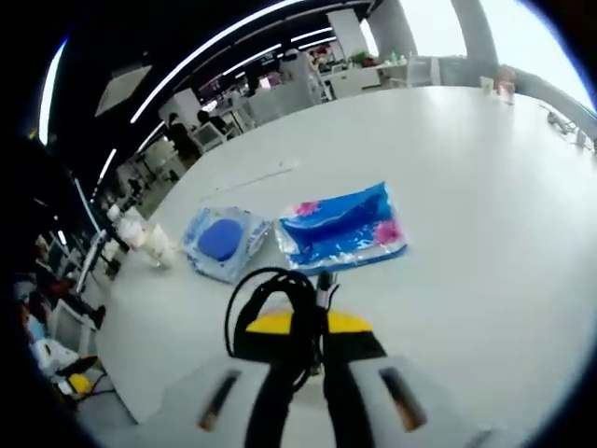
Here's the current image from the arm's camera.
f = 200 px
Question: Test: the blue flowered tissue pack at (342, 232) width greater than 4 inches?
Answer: yep

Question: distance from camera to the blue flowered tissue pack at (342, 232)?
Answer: 21.7 centimeters

